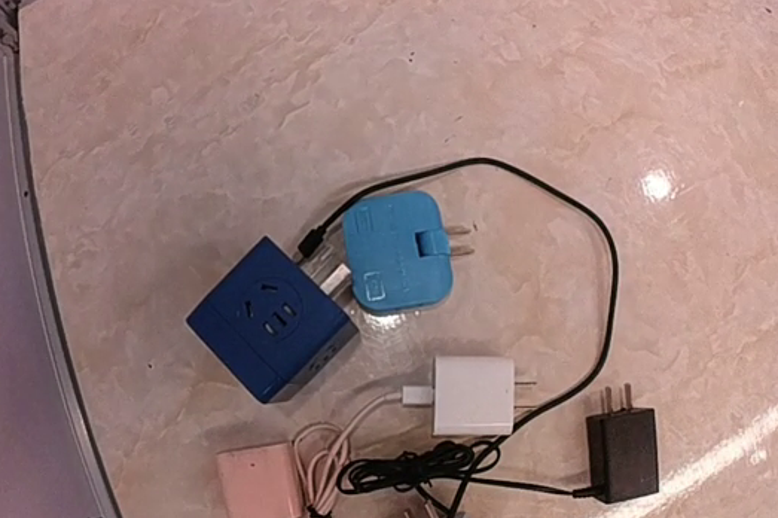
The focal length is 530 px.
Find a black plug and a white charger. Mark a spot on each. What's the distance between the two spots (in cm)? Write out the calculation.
Black plug: at (621, 436), depth ≈ 24.8 cm
White charger: at (472, 392), depth ≈ 26.1 cm
Gap across the image ≈ 8.8 cm
Depth gap = 26.1 - 24.8 = 1.3 cm
Straight-line distance = √(gap across the image² + depth gap²) = √(8.8² + 1.3²) = 8.9 cm
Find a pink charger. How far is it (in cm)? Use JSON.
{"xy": [258, 475], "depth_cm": 26.8}
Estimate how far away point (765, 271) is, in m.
0.27
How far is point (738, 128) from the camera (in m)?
0.29
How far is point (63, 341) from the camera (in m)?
0.34
